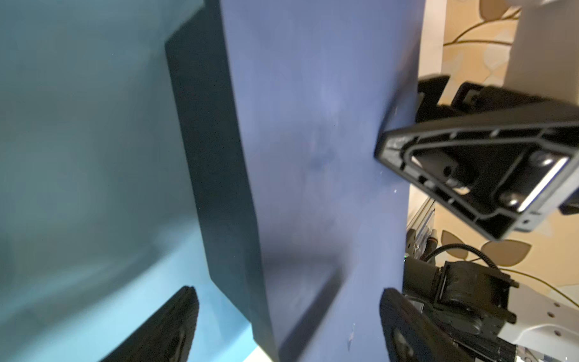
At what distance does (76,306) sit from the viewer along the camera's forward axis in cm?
9.2

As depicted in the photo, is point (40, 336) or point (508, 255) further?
point (508, 255)

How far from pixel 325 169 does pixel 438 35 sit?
1.638 feet

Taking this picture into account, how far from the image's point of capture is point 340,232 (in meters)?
0.107

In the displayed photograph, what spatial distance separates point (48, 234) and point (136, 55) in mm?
77

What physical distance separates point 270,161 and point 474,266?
41.5 cm

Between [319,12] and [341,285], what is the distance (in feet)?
0.391

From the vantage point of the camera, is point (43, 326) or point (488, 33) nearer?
point (43, 326)

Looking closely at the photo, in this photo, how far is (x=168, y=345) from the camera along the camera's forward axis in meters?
0.077

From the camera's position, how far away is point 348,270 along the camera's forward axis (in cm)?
12.1

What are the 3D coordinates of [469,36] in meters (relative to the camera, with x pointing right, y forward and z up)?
(0.394, 0.461, 0.296)

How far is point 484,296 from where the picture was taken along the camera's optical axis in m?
0.299

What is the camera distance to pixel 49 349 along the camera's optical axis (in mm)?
88

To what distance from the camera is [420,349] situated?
6.7 centimetres

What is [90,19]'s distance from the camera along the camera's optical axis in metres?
0.082

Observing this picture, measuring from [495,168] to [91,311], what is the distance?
0.218m

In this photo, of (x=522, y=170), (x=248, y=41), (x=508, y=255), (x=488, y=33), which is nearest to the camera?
(x=248, y=41)

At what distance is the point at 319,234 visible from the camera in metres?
0.095

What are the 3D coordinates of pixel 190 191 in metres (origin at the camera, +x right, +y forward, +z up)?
(-0.055, 0.118, -0.005)

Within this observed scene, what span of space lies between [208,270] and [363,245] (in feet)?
0.315

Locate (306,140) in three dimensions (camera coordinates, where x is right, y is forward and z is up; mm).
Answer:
(6, 76, 13)

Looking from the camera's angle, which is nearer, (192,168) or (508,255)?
(192,168)

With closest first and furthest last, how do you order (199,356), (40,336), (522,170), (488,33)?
(40,336), (522,170), (199,356), (488,33)
